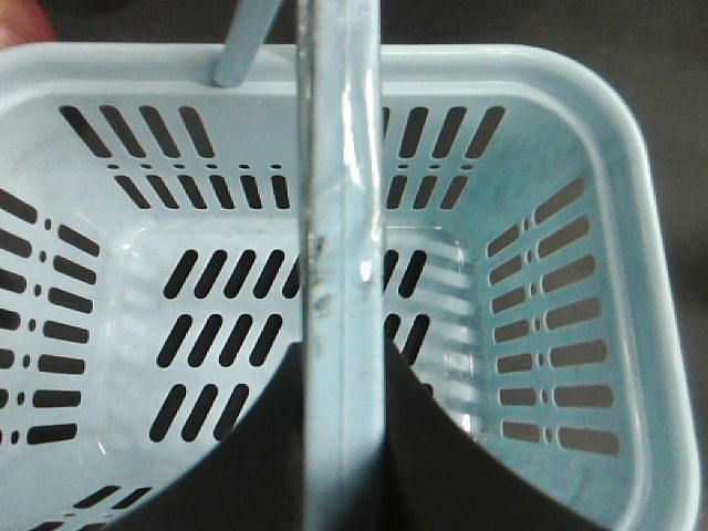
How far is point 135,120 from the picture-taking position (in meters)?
0.240

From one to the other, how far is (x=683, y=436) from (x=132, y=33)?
1.466 feet

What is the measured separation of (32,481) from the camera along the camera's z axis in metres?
0.258

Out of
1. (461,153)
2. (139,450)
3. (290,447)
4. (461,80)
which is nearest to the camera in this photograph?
(290,447)

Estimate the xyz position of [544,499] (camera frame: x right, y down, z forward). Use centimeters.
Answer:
(2.6, 3.2, 7.0)

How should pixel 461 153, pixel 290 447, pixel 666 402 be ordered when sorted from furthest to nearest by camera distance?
1. pixel 461 153
2. pixel 666 402
3. pixel 290 447

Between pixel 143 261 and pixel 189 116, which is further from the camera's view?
pixel 143 261

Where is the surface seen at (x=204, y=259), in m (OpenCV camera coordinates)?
(-0.085, 0.010, 0.342)

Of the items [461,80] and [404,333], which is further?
[404,333]

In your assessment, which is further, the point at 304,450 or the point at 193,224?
the point at 193,224

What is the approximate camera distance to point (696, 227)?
0.381 meters

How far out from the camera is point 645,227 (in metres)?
0.196

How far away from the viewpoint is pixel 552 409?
238 mm

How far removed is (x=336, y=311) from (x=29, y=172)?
0.220 metres

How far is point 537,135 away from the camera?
0.774 ft

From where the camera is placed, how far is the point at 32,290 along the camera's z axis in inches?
10.75

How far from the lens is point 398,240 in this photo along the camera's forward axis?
1.115 ft

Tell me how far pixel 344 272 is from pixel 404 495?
3.5 cm

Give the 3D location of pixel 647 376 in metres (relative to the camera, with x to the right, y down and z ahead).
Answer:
(0.106, 0.046, 0.190)

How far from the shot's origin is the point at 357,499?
81mm

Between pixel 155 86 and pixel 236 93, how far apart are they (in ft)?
0.110

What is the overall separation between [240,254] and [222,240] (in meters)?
0.014

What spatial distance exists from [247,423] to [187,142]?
0.634 feet
